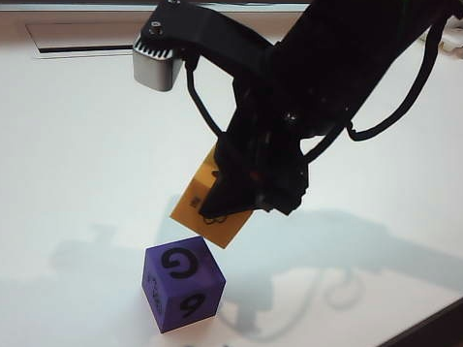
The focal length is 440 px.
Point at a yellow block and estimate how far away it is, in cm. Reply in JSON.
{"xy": [219, 231], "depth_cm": 33.5}
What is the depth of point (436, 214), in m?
0.566
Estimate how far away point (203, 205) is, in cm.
31.7
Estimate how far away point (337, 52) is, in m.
0.238
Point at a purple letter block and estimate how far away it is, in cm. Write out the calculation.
Pixel: (182, 277)
Edges: (170, 243), (196, 319)
Size in pixels = √((196 - 170)² + (319 - 243)²) = 80 px
Actual size ≈ 6.8 cm
Depth = focal length · actual size / size in pixels = 440 · 6.8 / 80 = 37.4 cm
